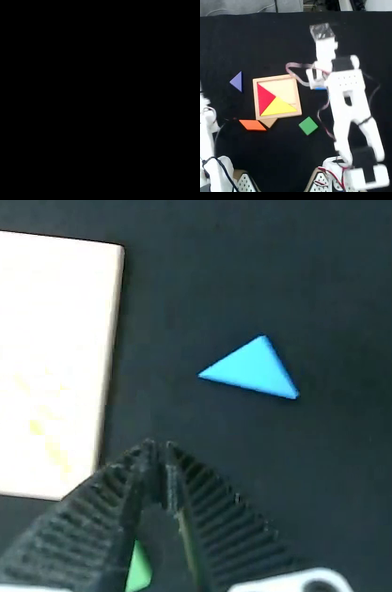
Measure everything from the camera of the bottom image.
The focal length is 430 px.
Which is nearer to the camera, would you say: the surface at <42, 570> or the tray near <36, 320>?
The surface at <42, 570>.
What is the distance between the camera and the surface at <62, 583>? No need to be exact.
79 mm.
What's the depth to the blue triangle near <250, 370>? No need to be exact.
203 mm.
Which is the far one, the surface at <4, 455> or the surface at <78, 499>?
The surface at <4, 455>.
